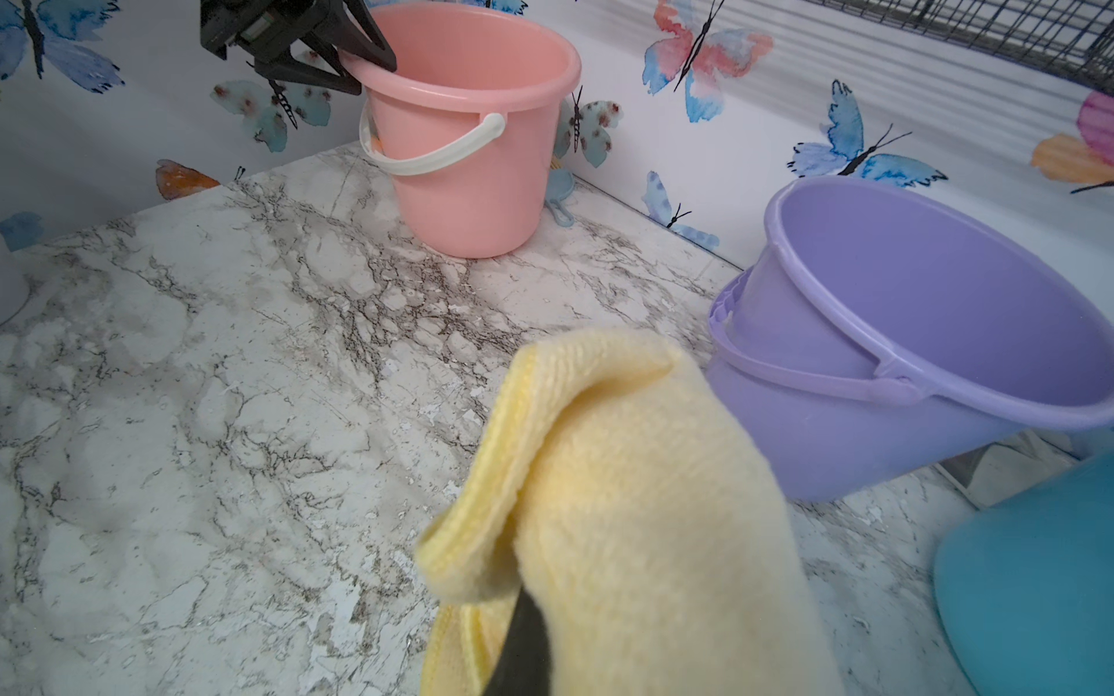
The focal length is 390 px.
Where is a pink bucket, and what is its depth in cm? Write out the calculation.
Position in the image: (477, 193)
Opposite edges: (366, 102), (551, 155)
Apparent size = √((551 − 366)² + (155 − 102)²) = 192 px
Actual size ≈ 17.0 cm
Depth = focal length × actual size ÷ apparent size = 390 × 17.0 ÷ 192 = 34.5 cm
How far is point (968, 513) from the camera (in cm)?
34.9
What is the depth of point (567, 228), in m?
0.52
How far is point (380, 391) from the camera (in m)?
0.34
